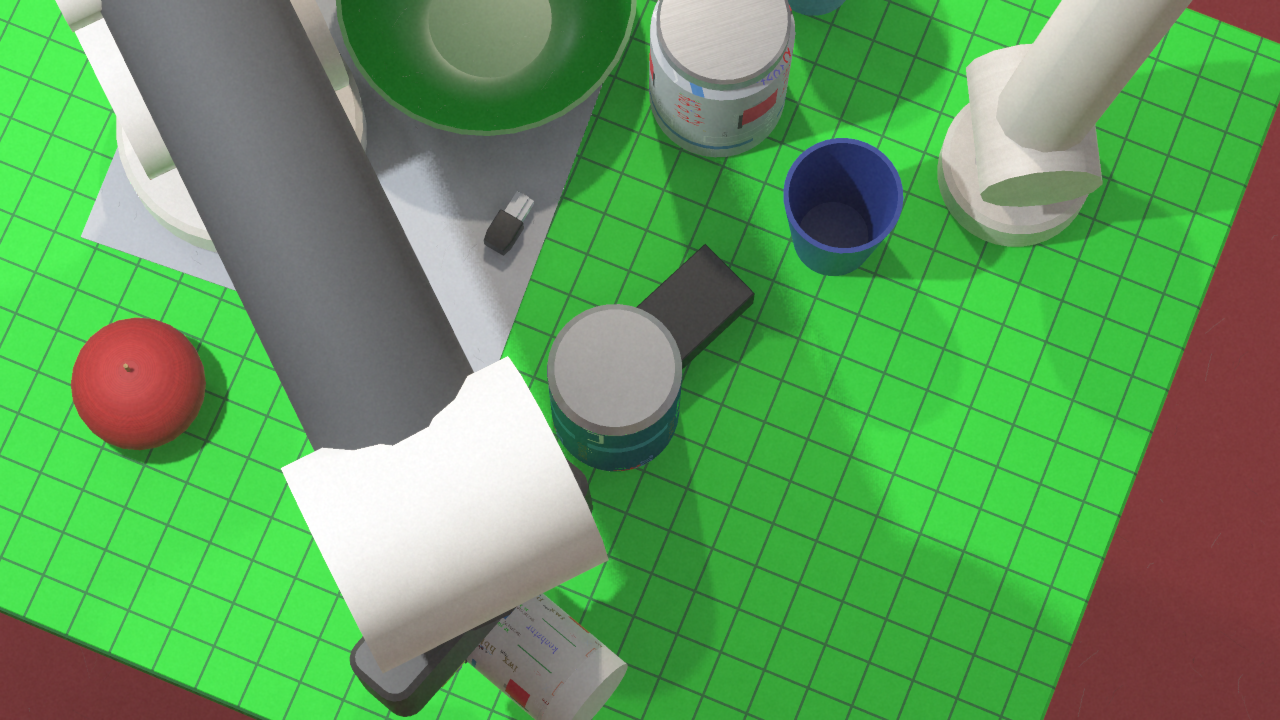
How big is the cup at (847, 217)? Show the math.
Real span ≈ 7.4 cm
Endpoints: (829, 139), (859, 265)
Span in pixels = √((859 − 829)² + (265 − 139)²) = 130 px
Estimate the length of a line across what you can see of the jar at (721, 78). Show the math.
Real span ≈ 8.0 cm
Endpoints: (649, 78), (788, 78)
Span in pixels = 788 − 649 = 139 px
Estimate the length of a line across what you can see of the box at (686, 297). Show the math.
Real span ≈ 4.5 cm
Endpoints: (668, 277), (720, 333)
Span in pixels = √((720 − 668)² + (333 − 277)²) = 76 px
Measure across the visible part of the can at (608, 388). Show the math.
Real span ≈ 7.1 cm
Endpoints: (549, 388), (680, 388)
Span in pixels = 680 − 549 = 131 px
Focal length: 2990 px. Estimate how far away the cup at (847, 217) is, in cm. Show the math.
Depth = focal length × real span ÷ span in pixels = 2990 × 7.4 ÷ 130 = 170.2 cm
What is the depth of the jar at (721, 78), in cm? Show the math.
Depth = focal length × real span ÷ span in pixels = 2990 × 8.0 ÷ 139 = 172.1 cm
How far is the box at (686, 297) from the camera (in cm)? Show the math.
Depth = focal length × real span ÷ span in pixels = 2990 × 4.5 ÷ 76 = 177.0 cm
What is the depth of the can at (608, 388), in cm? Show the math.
Depth = focal length × real span ÷ span in pixels = 2990 × 7.1 ÷ 131 = 162.1 cm
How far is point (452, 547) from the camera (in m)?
1.365
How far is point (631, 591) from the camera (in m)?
1.714
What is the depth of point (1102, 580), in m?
2.671
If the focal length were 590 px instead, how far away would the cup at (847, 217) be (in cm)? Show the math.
Depth = focal length × real span ÷ span in pixels = 590 × 7.4 ÷ 130 = 33.6 cm
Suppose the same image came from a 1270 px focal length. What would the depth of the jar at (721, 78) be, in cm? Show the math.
Depth = focal length × real span ÷ span in pixels = 1270 × 8.0 ÷ 139 = 73.1 cm
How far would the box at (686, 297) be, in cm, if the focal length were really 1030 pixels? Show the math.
Depth = focal length × real span ÷ span in pixels = 1030 × 4.5 ÷ 76 = 61.0 cm
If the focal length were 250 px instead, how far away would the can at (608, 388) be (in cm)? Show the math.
Depth = focal length × real span ÷ span in pixels = 250 × 7.1 ÷ 131 = 13.5 cm
